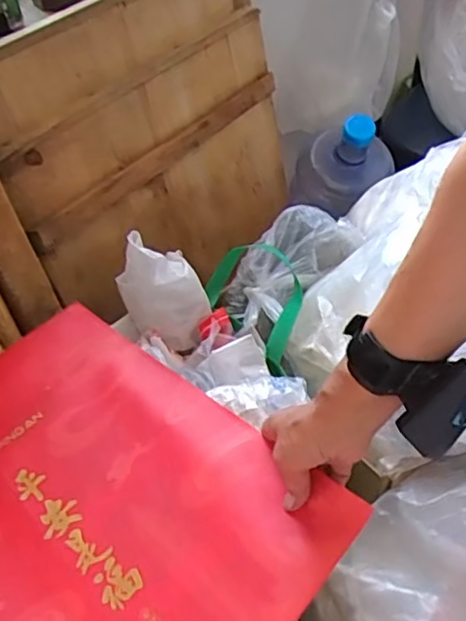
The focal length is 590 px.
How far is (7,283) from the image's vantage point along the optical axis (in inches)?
31.08

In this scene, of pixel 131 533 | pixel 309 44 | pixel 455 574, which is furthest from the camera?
pixel 309 44

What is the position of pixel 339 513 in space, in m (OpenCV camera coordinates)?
(0.091, 0.174, 0.520)

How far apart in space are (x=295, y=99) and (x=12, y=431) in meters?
0.916

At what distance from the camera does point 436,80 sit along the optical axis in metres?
1.377

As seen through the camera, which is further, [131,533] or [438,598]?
[438,598]

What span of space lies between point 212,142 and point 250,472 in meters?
0.625

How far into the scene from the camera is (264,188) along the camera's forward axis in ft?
3.784

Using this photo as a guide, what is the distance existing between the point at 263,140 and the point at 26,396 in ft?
2.222

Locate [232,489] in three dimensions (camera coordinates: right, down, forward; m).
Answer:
(-0.001, 0.164, 0.553)

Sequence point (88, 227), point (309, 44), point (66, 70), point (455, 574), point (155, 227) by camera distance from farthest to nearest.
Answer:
point (309, 44)
point (155, 227)
point (88, 227)
point (66, 70)
point (455, 574)

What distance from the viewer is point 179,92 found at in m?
0.920

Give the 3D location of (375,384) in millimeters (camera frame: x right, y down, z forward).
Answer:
(98, 51, 416)

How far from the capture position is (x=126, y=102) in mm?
857

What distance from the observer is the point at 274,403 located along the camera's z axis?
649 millimetres

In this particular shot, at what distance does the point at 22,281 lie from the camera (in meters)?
0.797

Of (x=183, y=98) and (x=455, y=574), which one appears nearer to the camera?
(x=455, y=574)

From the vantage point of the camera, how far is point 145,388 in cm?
66.1

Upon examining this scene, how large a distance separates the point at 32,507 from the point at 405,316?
0.402 meters

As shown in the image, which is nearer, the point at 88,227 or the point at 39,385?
the point at 39,385

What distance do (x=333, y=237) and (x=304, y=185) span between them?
1.449ft

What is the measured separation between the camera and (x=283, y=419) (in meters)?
0.501

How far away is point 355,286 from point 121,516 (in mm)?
400
